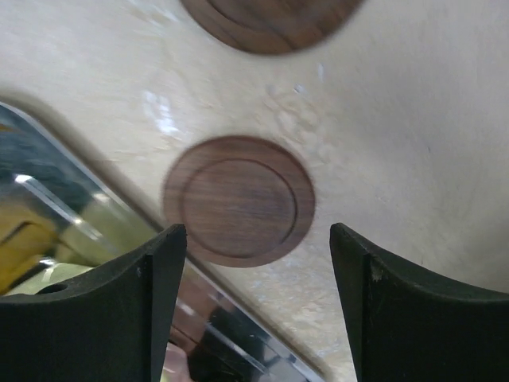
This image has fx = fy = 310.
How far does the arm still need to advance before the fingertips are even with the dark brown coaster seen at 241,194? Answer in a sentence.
Only counting the approach direction, the dark brown coaster seen at 241,194 is forward of the fingertip plane by 4 cm.
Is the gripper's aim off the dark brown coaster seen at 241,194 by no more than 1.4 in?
Yes
